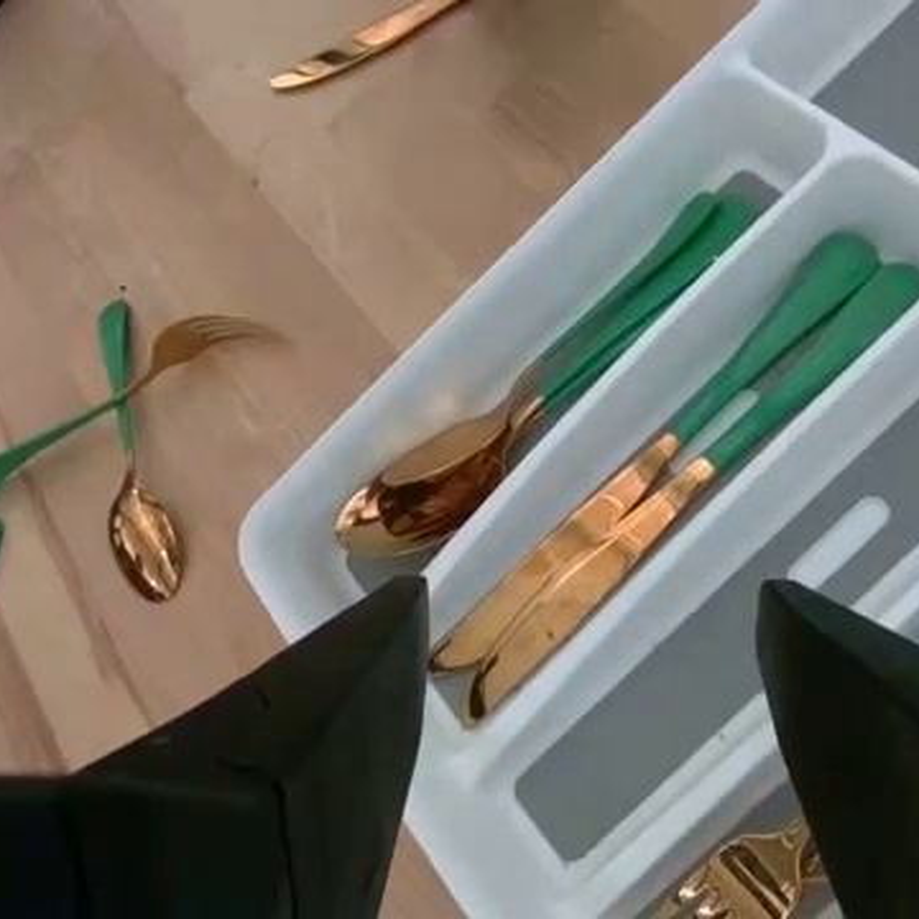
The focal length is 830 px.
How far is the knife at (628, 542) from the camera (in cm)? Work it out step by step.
True span ≈ 22.2 cm
Endpoints: (470, 696), (912, 268)
Span in the image = sqrt((912 - 470)^2 + (696 - 268)^2) = 615 px
Distance = focal length * true span / span in the image = 830 * 22.2 / 615 = 30.0 cm
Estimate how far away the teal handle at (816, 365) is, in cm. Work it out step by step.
True span ≈ 9.8 cm
Endpoints: (715, 467), (914, 268)
Span in the image = sqrt((914 - 715)^2 + (467 - 268)^2) = 281 px
Distance = focal length * true span / span in the image = 830 * 9.8 / 281 = 28.9 cm
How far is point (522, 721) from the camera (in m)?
0.29
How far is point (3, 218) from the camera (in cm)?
49.4
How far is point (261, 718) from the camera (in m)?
0.07
